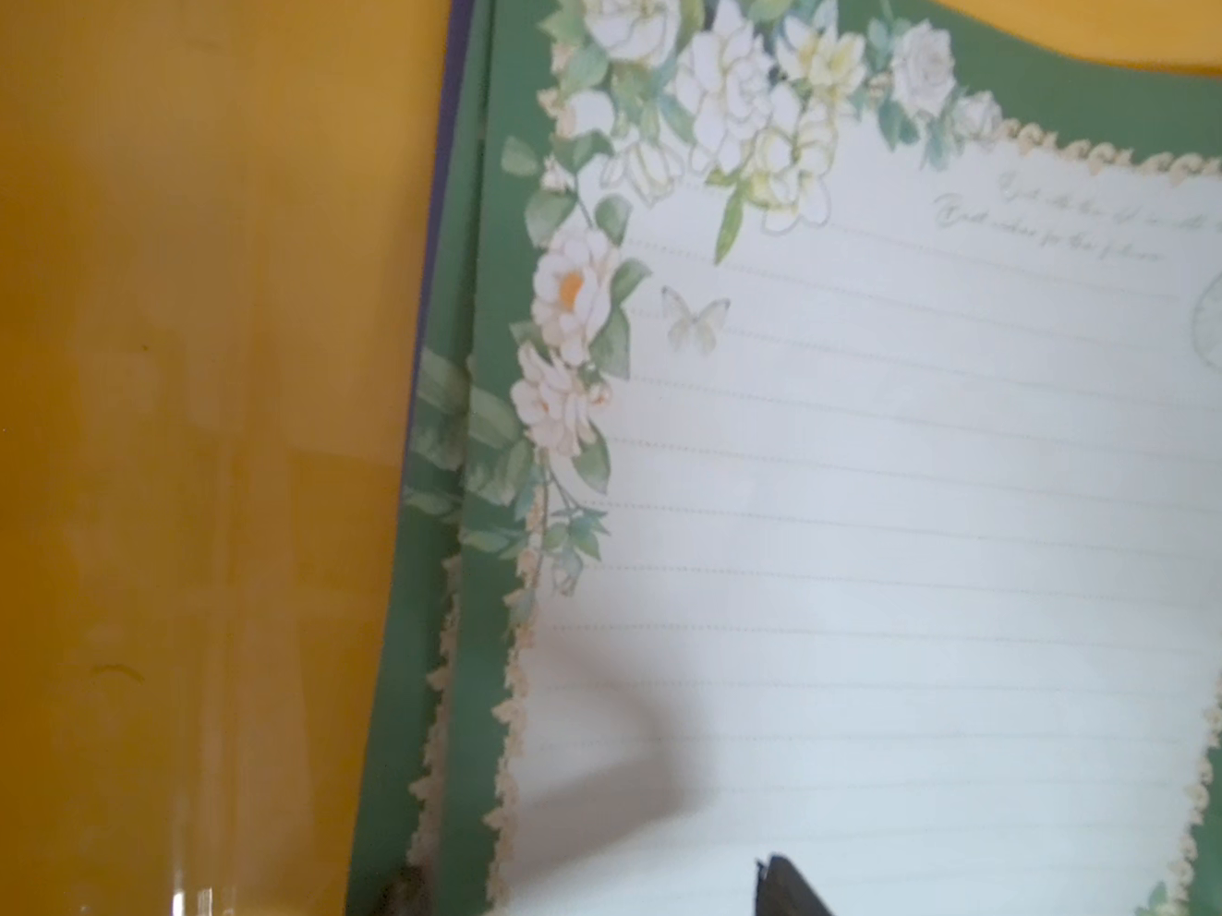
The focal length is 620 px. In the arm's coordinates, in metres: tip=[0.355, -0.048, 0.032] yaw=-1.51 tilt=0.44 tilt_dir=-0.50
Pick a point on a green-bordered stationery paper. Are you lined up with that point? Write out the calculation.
Green-bordered stationery paper: at (902, 324)
Going straight down, the gripper lands at: (583, 853)
Error right in the picture: about 0.052 m
Error up in the picture: about 0.082 m
Picture right, in the arm's axes = (cos(yaw), sin(yaw)) = (cos(-1.51), sin(-1.51)) = (0.061, -0.998)
Picture up, in the arm's axes = (-sin(yaw), cos(yaw)) = (0.998, 0.061)
Move = error right * picture right + error up * picture up = 0.052 * (0.061, -0.998) + 0.082 * (0.998, 0.061) = (0.085, -0.047) m
Goal = tip + move = (0.355, -0.048) + (0.085, -0.047) = (0.440, -0.095) m
Distance to move = sqrt(0.085^2 + (-0.047)^2) = 0.097 m
Lined up (within 0.02 m)? 0.097 >= 0.02, so no
